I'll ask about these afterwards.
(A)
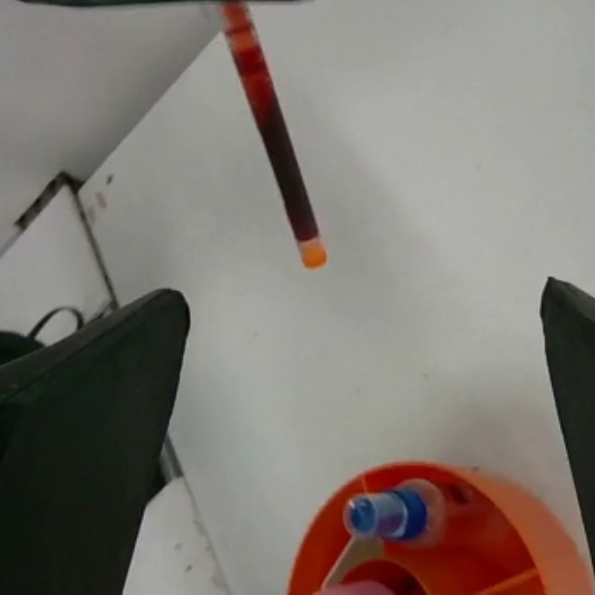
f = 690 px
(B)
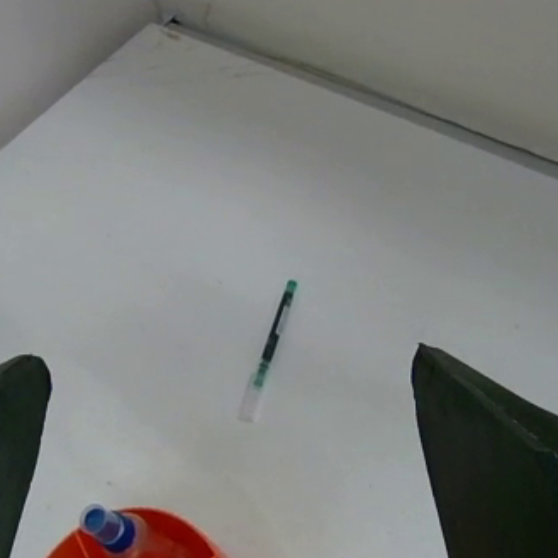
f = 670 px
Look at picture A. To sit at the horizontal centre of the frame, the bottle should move left.
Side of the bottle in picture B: left.
